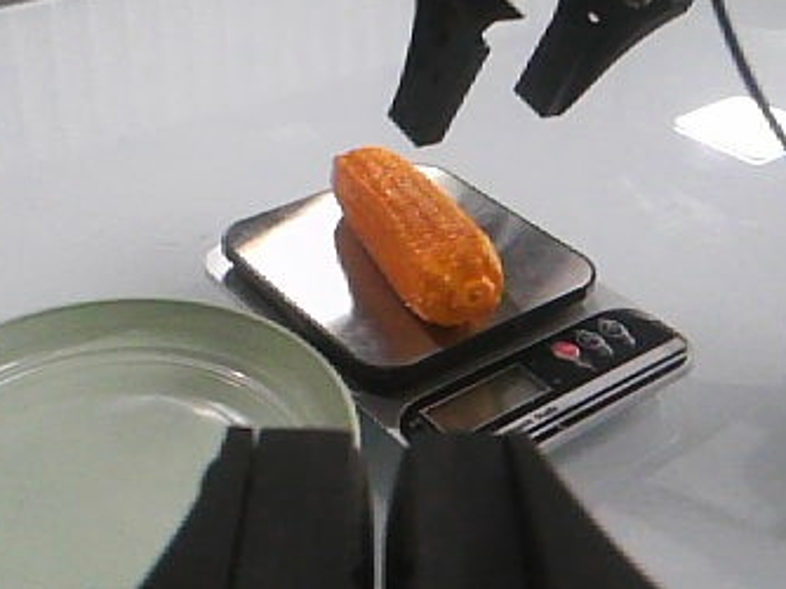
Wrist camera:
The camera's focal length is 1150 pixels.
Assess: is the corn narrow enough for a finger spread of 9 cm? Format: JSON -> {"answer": true}
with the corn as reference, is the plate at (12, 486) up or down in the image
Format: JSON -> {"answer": "down"}
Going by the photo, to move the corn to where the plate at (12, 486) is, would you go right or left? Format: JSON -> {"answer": "left"}
